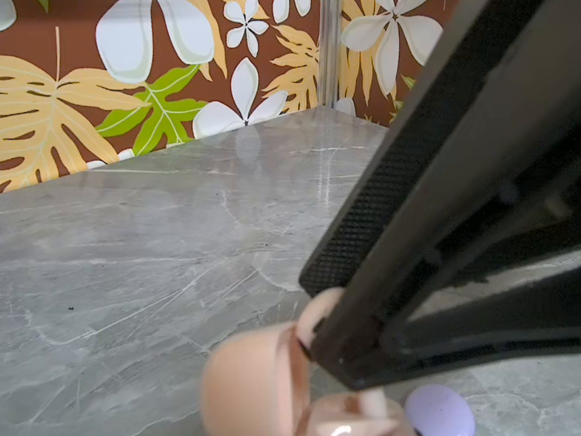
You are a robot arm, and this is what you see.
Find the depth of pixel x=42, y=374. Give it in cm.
~33.5cm.

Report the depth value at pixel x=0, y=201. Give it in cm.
~54.9cm.

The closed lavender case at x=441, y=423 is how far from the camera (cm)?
~26.1cm.

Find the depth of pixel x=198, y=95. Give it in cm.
~74.6cm.

